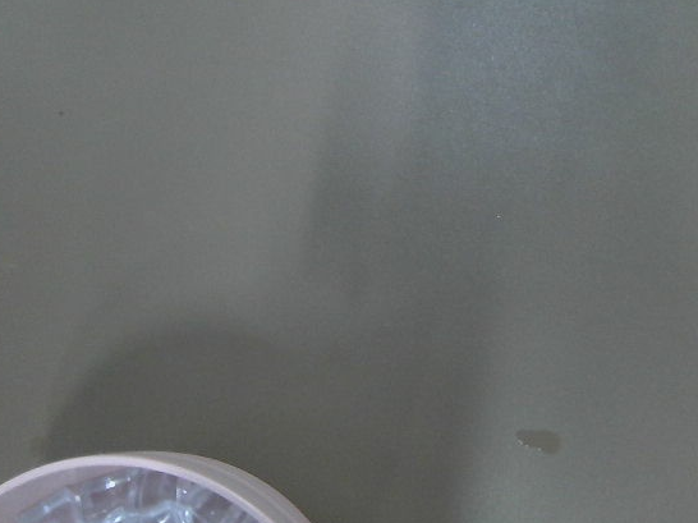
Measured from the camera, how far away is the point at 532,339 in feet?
0.993

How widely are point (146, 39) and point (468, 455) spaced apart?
29.7cm

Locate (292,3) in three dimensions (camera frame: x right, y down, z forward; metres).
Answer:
(-0.032, -0.147, 0.336)

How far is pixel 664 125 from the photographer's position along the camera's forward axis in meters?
0.297

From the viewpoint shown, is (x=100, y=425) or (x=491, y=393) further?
(x=100, y=425)

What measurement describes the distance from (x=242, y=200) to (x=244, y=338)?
0.252 feet

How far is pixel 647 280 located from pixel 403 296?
0.408 feet

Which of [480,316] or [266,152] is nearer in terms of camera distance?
[480,316]

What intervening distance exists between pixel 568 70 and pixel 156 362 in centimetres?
27.5

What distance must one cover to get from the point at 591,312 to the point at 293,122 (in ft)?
0.622

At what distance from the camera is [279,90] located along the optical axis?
0.334 metres

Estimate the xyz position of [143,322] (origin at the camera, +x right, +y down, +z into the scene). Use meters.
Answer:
(-0.116, 0.035, 0.340)

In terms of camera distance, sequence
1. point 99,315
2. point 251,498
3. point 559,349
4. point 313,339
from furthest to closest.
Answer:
point 99,315
point 313,339
point 559,349
point 251,498

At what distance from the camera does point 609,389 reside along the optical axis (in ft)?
0.967

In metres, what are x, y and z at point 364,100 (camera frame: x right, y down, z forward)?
(0.009, -0.089, 0.325)

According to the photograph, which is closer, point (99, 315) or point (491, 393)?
point (491, 393)

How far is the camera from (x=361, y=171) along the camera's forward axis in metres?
0.323

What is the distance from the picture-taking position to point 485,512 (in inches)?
11.89

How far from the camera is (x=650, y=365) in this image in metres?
0.292

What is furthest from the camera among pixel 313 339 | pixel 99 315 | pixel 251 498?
pixel 99 315

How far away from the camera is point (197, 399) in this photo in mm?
332

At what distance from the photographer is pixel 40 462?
13.64 inches

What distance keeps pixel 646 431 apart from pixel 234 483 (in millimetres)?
200
